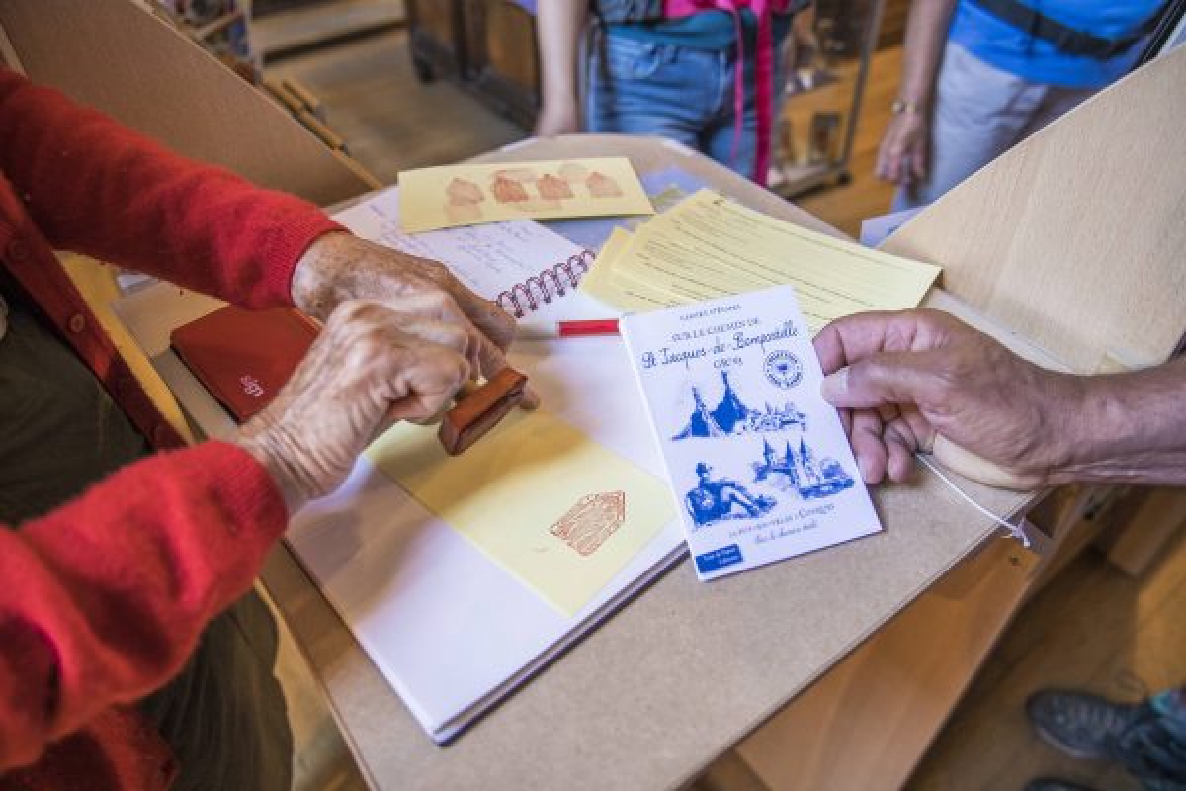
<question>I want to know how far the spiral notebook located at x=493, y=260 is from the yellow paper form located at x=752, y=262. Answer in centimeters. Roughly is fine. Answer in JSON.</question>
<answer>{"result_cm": 16}</answer>
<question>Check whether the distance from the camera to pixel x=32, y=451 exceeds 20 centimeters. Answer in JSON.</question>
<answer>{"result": true}</answer>
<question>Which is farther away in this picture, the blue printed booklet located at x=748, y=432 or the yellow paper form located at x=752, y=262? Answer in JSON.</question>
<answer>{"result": "yellow paper form"}</answer>
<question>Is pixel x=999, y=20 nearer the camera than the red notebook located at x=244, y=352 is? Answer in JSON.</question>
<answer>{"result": false}</answer>
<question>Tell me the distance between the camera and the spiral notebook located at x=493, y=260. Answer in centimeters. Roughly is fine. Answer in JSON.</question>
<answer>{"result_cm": 59}</answer>
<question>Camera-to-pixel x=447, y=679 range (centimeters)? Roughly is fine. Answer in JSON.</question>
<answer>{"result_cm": 39}</answer>
